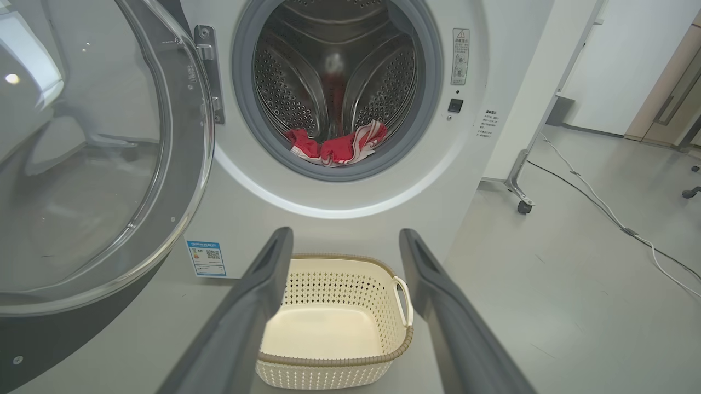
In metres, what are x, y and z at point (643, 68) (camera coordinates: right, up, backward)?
(2.463, 1.040, -2.079)

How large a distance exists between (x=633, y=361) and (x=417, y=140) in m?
0.711

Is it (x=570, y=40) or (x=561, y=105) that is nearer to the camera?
(x=570, y=40)

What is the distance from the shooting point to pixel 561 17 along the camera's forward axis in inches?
32.50

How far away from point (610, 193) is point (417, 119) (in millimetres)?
1547

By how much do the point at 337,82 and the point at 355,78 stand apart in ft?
0.140

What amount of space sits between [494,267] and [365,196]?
0.518 metres

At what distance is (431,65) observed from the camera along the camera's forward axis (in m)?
0.383

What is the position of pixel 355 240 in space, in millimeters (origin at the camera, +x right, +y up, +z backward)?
(10, -99, -538)

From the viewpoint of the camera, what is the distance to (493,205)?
1070 millimetres

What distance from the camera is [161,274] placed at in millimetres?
583

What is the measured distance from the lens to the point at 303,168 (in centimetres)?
46.3

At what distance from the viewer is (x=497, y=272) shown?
75.0cm

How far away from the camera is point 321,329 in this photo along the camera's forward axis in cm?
53.4

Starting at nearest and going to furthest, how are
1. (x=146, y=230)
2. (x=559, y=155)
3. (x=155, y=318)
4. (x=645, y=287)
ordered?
1. (x=146, y=230)
2. (x=155, y=318)
3. (x=645, y=287)
4. (x=559, y=155)

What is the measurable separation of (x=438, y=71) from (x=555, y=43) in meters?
0.814

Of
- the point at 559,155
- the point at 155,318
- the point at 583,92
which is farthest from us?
the point at 583,92

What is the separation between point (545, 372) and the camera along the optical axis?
519 mm

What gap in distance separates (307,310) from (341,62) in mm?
558

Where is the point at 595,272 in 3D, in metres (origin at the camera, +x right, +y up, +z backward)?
(0.765, -0.254, -0.803)

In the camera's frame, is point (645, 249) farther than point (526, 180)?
No

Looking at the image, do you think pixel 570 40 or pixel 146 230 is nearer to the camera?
pixel 146 230

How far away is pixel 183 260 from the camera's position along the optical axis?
0.623 metres
